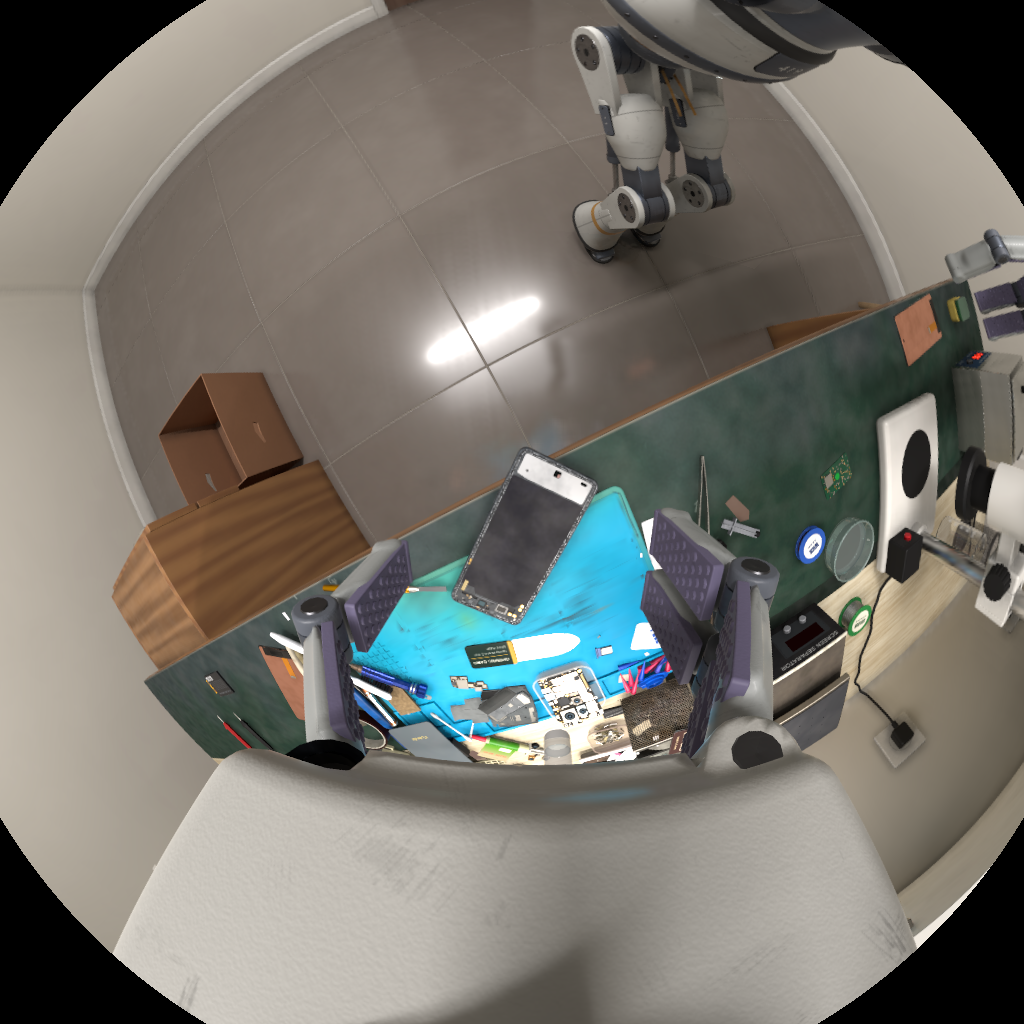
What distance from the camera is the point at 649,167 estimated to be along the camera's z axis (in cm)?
39.1

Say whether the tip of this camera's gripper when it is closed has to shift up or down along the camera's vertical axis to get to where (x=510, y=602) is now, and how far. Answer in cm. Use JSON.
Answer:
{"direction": "down", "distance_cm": 6.4}

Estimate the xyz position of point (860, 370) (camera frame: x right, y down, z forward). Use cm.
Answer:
(39.5, -16.0, 24.6)

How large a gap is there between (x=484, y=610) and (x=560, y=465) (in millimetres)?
158

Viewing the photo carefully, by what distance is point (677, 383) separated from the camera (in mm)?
958

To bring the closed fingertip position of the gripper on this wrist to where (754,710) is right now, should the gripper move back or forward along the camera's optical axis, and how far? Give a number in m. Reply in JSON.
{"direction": "back", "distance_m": 0.085}

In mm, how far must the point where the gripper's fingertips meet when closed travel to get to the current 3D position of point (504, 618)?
231

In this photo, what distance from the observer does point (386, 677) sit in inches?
14.86

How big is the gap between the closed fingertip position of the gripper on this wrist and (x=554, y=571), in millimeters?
209

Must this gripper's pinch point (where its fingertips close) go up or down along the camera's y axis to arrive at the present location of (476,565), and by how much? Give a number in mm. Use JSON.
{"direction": "down", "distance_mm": 26}

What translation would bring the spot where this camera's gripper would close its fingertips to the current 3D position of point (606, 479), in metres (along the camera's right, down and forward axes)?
(0.076, -0.051, 0.176)

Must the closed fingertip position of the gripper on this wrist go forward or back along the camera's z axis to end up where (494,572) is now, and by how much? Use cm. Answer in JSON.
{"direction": "forward", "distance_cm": 19.8}

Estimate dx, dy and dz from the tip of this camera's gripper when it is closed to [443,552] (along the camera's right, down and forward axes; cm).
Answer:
(-7.1, 1.5, 20.5)

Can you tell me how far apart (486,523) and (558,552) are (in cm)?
6.9

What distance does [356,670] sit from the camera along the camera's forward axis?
378 millimetres

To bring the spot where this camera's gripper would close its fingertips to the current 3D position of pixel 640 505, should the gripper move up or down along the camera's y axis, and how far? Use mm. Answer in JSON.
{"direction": "up", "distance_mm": 29}

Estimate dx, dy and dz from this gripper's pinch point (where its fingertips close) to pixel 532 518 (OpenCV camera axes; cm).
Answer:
(1.1, -1.7, 18.0)

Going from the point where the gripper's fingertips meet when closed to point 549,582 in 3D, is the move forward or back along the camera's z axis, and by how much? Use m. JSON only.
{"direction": "forward", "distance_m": 0.208}

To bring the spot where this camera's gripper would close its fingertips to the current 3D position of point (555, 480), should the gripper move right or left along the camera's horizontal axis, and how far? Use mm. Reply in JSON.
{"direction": "right", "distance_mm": 30}

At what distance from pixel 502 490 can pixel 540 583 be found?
9.5 cm
